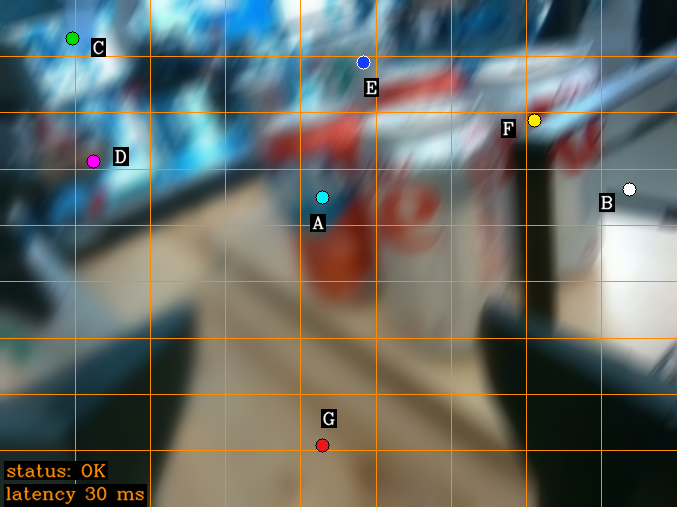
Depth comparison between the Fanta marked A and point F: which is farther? The Fanta marked A is the more distant one.
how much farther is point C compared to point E Roughly 218.0 centimeters.
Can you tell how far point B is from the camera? Somewhere near 204.5 centimeters.
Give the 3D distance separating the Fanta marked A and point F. 11.7 centimeters or so.
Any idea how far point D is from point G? Estimated: 161.6 centimeters.
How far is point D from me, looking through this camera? Its depth is about 157.4 centimeters.
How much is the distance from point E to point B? 206.1 centimeters or so.
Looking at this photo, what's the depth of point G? Looks like 27.7 centimeters.
